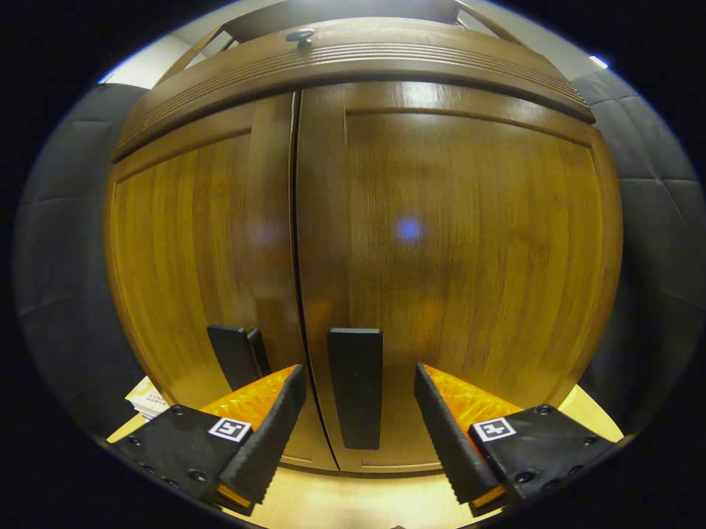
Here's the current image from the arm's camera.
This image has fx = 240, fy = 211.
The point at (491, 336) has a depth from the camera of 153 mm.
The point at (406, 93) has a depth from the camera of 119 mm.
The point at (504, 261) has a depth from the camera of 140 mm.
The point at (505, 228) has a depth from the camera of 134 mm.
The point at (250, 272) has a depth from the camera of 162 mm.
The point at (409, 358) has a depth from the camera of 165 mm.
